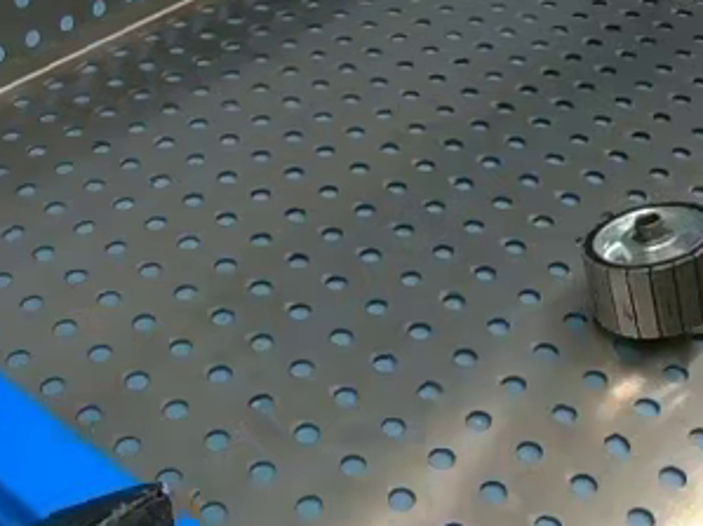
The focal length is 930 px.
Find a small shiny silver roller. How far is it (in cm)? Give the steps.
Position in the image: (657, 257)
Opposite edges: (645, 208), (671, 334)
Size in the image = √((671 − 645)² + (334 − 208)²) = 129 px
True size ≈ 3.5 cm
Distance = focal length × true size / size in the image = 930 × 3.5 / 129 = 25.2 cm
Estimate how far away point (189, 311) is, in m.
0.253
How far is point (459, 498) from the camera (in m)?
0.215
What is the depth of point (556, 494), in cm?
21.6
